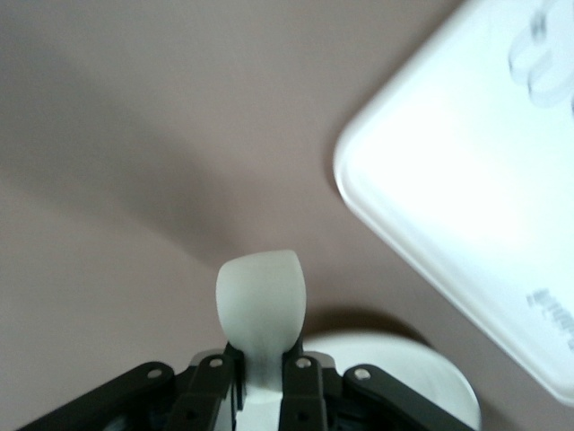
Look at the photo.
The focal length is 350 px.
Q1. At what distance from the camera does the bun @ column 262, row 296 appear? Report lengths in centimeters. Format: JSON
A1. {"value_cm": 12.4}

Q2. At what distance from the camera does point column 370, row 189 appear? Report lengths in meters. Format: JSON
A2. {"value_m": 0.222}

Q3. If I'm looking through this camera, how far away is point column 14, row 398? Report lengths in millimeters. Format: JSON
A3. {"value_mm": 273}

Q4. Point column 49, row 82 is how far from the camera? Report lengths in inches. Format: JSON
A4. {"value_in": 7.7}

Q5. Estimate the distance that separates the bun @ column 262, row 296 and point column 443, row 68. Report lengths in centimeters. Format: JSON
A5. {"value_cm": 17.1}

